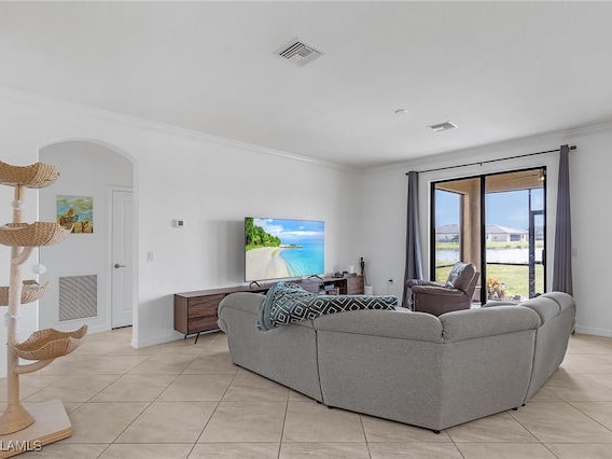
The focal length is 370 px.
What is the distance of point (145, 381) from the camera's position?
3268 mm

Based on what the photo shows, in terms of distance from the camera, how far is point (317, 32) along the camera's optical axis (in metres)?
2.49

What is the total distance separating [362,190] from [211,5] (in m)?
5.44

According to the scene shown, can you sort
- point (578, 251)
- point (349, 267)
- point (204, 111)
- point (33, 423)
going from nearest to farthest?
1. point (33, 423)
2. point (204, 111)
3. point (578, 251)
4. point (349, 267)

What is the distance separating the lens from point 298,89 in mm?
3426

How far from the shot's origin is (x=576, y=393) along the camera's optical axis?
9.53 feet

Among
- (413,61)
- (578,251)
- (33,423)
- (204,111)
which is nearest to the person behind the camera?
(33,423)

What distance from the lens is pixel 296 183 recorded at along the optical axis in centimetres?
615

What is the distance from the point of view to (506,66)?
2932 millimetres

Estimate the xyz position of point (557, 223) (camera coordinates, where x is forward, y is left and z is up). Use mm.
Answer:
(4773, -3316, 78)

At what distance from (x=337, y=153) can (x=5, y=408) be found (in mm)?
4939

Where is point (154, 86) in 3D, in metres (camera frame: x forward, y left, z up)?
(3.37, 1.38, 1.30)

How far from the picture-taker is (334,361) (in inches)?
101

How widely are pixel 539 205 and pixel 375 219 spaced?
2.77 metres

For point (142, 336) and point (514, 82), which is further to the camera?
point (142, 336)

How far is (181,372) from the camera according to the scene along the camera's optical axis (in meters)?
3.49

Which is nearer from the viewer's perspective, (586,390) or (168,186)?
(586,390)

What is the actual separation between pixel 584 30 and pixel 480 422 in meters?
2.74

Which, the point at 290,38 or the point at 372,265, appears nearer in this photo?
the point at 290,38

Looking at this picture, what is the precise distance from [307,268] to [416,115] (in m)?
2.86

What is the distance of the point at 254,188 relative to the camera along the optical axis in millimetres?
5519

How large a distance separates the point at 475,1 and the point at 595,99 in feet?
8.11

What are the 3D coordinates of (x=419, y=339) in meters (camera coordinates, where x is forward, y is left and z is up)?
(2.26, -0.70, -0.68)
